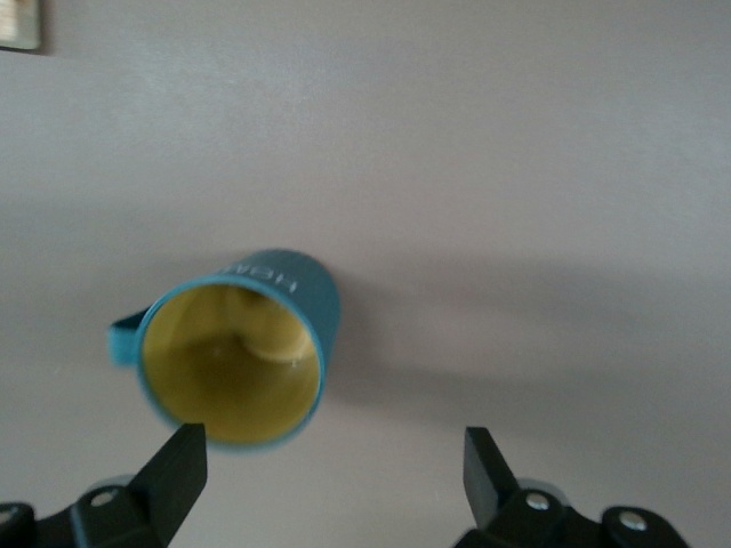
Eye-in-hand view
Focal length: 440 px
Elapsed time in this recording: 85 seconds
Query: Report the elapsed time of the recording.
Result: 85 seconds
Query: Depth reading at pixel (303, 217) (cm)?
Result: 27.0 cm.
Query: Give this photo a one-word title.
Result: Mug
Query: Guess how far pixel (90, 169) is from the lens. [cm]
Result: 27.0 cm.
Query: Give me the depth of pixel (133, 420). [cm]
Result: 30.6 cm.
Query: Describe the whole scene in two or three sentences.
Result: A blue mug with a yellow inside and white lettering sits on a plain, light grey surface, casting soft shadows to the right. Two black gripper fingers reach in from the bottom edge. Part of a pale object with a rounded corner shows at the top left.
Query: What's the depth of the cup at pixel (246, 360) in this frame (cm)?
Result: 28.1 cm.
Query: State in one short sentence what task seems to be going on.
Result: The gripper seems to be approaching a blue mug to pick it up.
